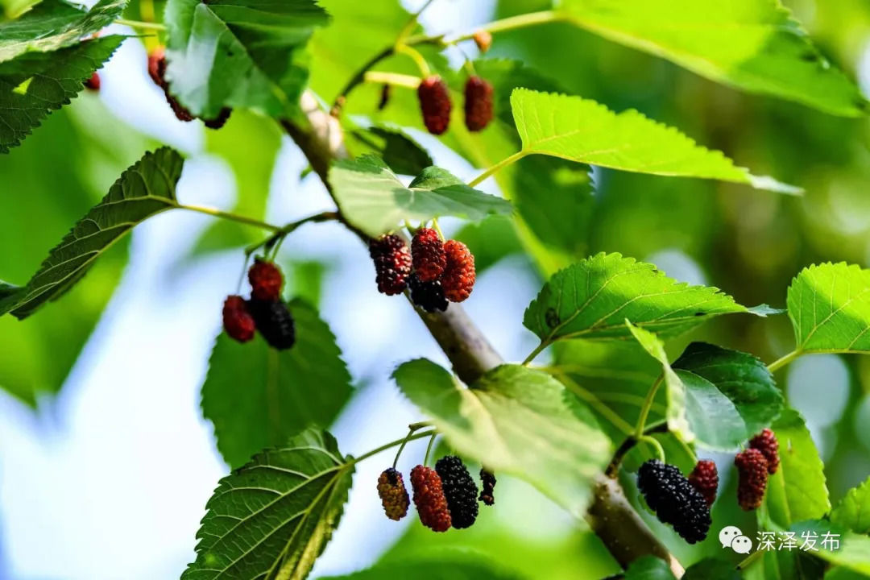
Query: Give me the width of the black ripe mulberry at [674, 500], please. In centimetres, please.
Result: 1.2
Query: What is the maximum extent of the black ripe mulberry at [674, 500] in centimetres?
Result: 2.5
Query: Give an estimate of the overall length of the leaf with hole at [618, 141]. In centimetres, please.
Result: 7.5
